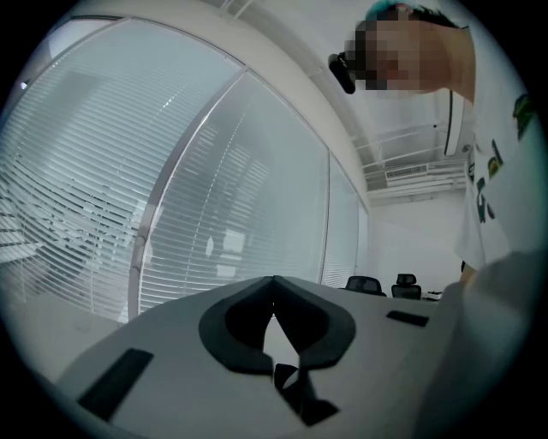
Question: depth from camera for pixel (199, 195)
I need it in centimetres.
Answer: 43.9 cm

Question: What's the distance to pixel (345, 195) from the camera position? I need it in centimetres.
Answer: 146.8 cm

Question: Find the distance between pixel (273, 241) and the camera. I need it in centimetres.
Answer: 66.0 cm

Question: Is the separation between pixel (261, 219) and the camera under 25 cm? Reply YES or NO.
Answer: NO

